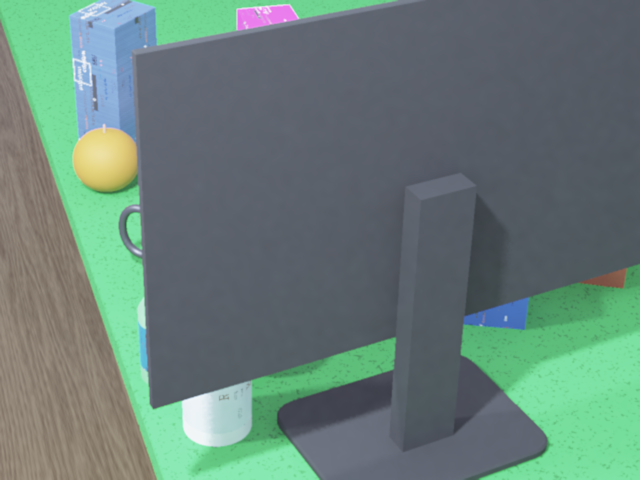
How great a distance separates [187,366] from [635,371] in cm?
50.9

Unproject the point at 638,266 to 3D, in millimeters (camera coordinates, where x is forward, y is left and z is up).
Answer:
(1611, -362, -30)

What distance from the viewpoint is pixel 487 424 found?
1349 mm

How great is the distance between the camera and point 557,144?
1.251 metres

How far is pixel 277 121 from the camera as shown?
1094mm

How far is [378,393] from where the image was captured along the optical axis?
4.545 feet

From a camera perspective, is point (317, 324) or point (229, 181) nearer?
point (229, 181)

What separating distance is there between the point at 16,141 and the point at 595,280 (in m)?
2.258

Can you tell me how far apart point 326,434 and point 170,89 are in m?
0.432

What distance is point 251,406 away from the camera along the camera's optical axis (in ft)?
4.401

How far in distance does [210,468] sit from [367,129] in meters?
0.366

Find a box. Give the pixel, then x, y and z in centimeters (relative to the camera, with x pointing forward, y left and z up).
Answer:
(108, 61), at (169.8, 25.3, 21.4)

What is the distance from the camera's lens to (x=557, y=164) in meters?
1.263

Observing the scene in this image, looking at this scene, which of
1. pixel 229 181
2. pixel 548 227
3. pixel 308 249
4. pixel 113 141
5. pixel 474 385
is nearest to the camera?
pixel 229 181

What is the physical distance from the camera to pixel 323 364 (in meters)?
1.440

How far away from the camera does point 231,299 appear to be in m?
1.159

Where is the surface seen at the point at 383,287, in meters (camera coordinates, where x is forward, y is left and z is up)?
(1.234, -0.055, -0.041)

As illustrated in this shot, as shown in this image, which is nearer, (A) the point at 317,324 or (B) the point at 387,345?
(A) the point at 317,324
